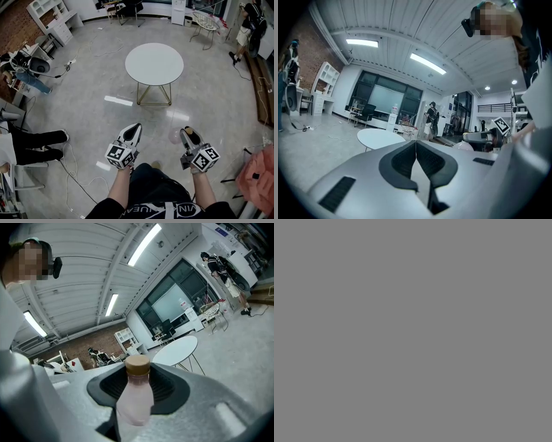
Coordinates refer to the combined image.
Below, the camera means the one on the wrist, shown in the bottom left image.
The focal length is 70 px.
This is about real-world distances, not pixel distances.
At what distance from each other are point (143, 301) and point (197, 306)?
2.677 metres

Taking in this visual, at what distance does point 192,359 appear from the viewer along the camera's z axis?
3.832 ft

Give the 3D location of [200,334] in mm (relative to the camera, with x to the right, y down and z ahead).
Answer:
(1928, 82, 1681)

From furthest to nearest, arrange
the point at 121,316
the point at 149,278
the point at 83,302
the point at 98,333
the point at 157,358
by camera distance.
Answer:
the point at 121,316
the point at 98,333
the point at 149,278
the point at 83,302
the point at 157,358

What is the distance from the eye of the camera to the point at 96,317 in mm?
3028

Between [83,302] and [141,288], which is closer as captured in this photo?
[83,302]

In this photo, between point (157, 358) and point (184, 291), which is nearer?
point (157, 358)

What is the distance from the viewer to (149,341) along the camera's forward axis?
3815 millimetres

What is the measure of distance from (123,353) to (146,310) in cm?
269.0

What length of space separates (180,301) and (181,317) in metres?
0.849

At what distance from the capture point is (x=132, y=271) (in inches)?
72.34

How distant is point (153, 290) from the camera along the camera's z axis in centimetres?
305.4

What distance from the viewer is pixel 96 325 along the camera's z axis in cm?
357.3

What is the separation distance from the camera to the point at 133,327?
433.0 cm

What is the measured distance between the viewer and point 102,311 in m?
2.969

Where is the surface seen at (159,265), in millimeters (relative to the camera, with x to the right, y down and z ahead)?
(879, -2624, 1989)

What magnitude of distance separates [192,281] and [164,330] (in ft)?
7.412
